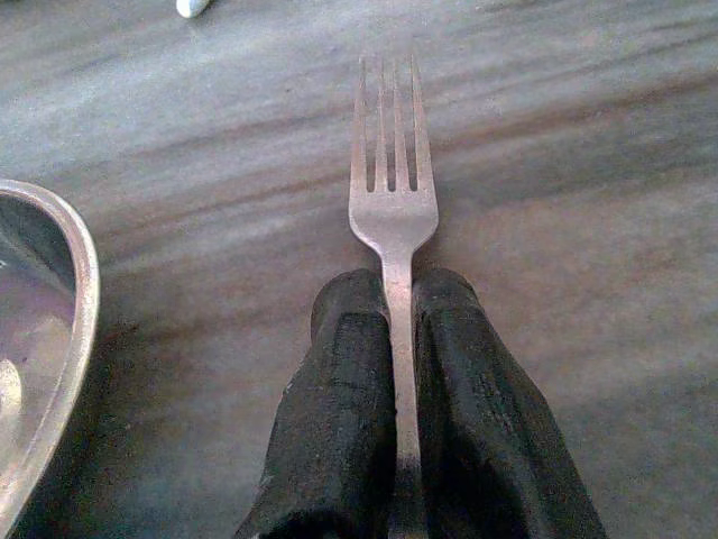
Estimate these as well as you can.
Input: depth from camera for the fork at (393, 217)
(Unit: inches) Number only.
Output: 4.8
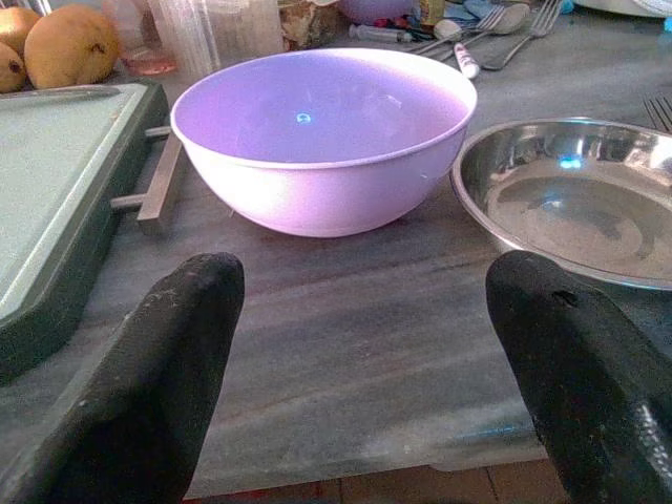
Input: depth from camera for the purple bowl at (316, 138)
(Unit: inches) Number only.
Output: 9.6
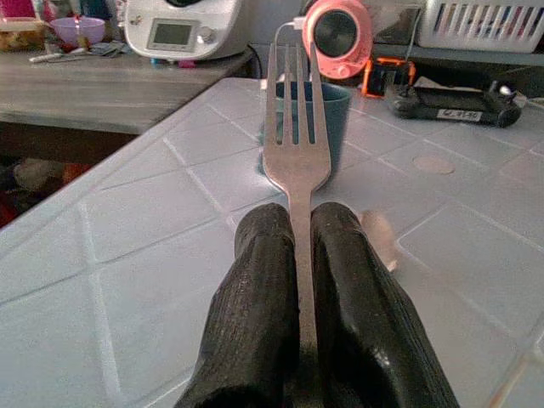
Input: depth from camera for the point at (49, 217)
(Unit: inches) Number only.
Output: 10.8
